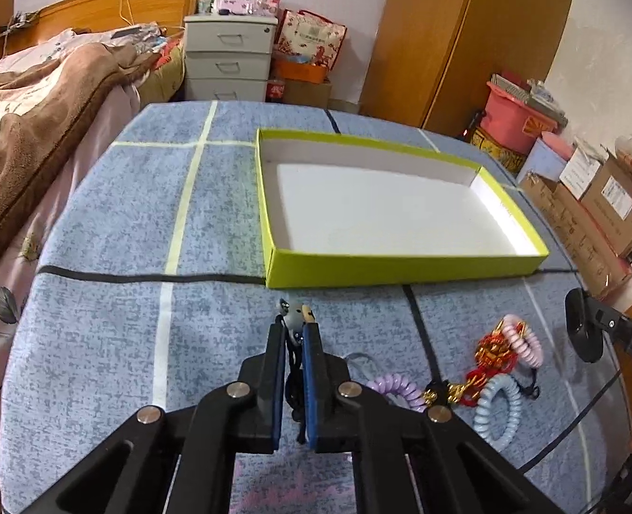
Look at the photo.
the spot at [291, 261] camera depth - 15.4 centimeters.
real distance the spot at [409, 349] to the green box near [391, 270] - 5.0 centimeters.
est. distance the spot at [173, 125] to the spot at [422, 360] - 33.1 centimeters.
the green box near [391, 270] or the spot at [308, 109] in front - The green box near [391, 270].
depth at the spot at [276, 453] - 11.4 centimeters.
